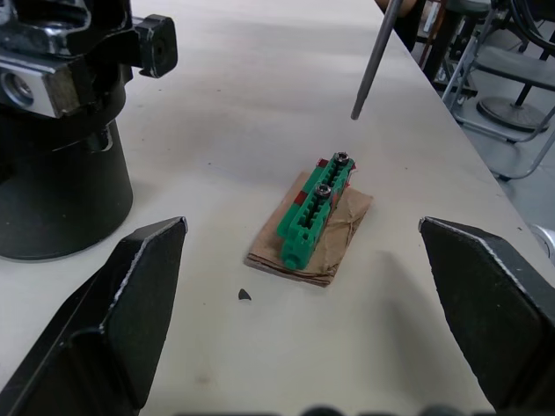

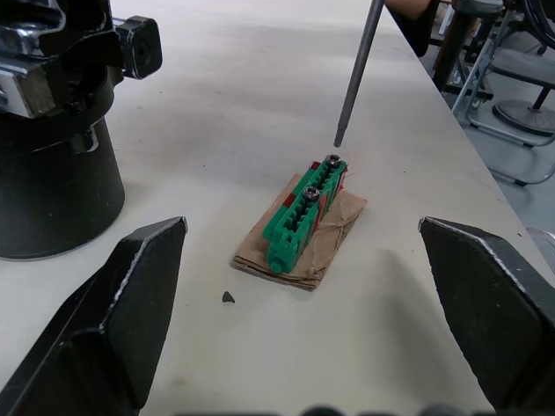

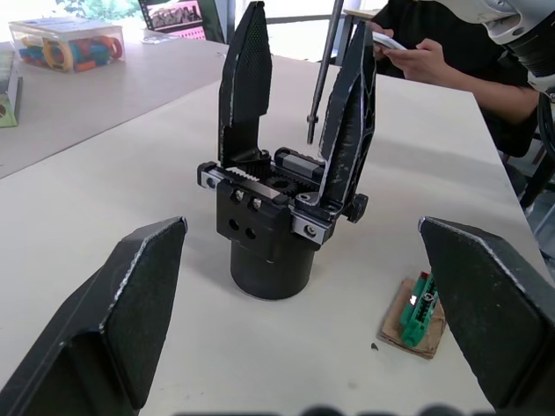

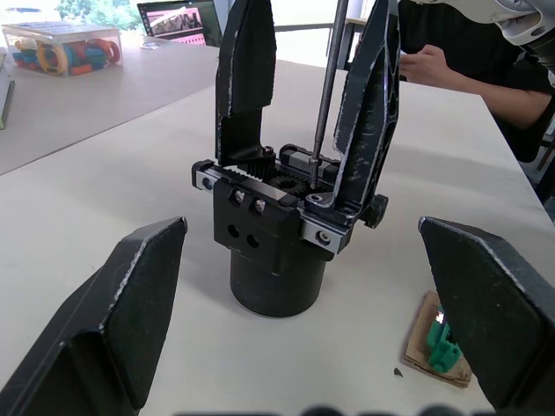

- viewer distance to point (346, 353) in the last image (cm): 15.5
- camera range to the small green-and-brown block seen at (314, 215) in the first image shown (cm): 10.9
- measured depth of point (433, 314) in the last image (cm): 17.6
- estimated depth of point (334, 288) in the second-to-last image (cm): 20.5
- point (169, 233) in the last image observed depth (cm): 8.7
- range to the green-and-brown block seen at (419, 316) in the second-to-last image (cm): 18.0
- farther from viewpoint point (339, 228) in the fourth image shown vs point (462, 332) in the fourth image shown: point (339, 228) in the fourth image shown
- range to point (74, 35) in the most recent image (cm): 43.1
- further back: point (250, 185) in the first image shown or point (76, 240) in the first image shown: point (250, 185) in the first image shown
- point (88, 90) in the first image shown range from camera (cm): 7.1
